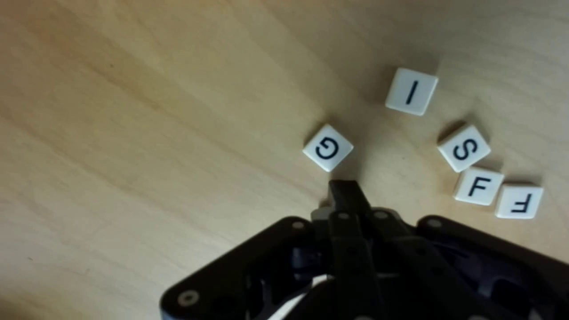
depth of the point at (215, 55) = 15 cm.
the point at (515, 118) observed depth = 15 cm.
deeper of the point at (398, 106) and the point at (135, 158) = The point at (135, 158).
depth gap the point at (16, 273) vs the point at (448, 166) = 4 cm.
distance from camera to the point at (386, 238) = 11 cm.
